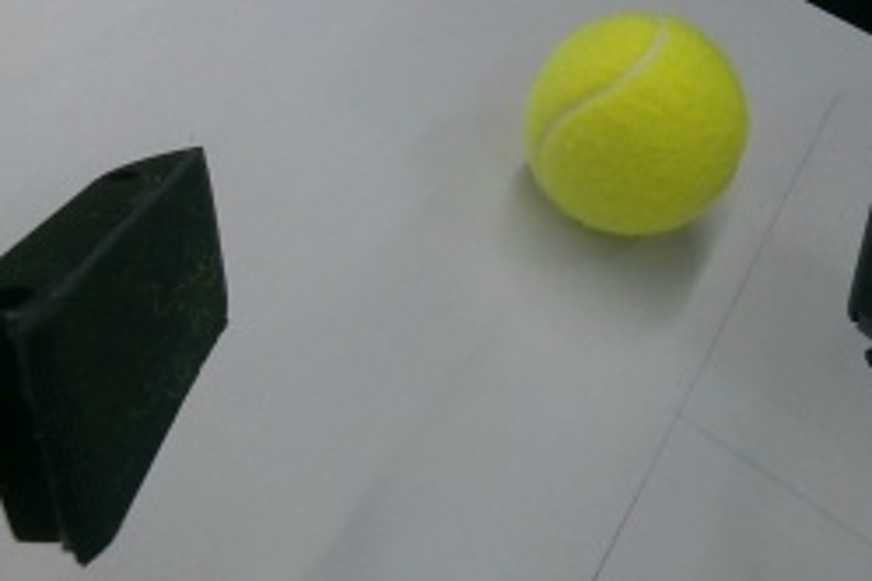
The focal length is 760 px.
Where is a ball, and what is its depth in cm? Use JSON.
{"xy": [642, 124], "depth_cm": 20.3}
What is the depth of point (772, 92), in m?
0.32
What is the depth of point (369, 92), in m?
0.27
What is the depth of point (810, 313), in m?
0.25
